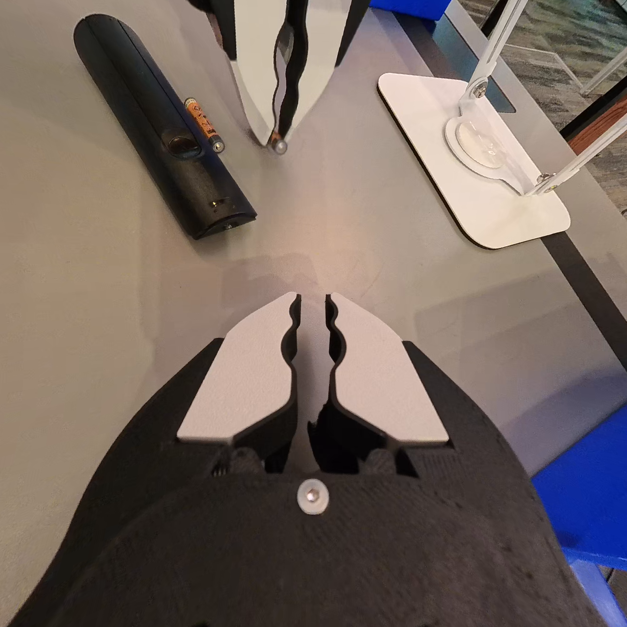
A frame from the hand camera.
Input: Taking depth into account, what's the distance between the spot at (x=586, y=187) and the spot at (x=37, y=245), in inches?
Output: 21.3
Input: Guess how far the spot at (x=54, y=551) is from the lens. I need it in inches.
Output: 4.0
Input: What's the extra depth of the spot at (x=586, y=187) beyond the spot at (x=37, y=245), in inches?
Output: 7.7
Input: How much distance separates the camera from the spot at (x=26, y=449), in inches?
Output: 4.3
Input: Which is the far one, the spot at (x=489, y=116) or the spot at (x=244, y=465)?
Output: spot at (x=489, y=116)
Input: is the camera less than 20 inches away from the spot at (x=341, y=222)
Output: Yes.
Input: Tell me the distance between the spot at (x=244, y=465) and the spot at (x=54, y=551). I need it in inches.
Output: 4.5
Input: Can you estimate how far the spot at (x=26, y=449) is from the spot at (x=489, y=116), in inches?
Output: 19.3
